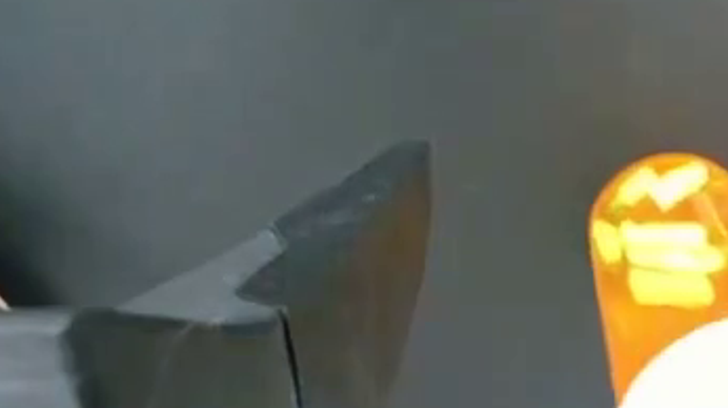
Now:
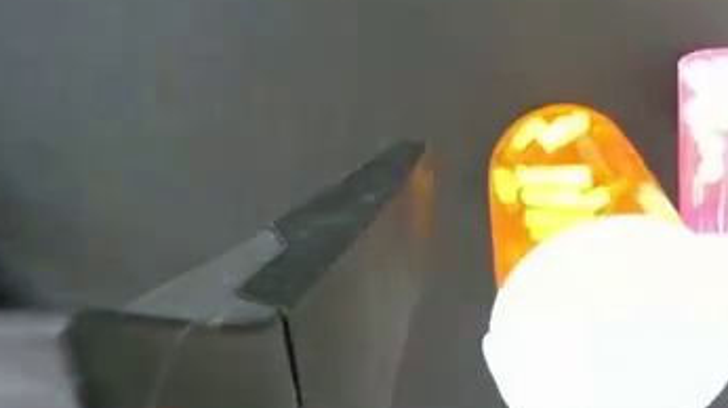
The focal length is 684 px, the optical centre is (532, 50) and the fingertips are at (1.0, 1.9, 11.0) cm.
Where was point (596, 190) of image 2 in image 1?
[711, 251]
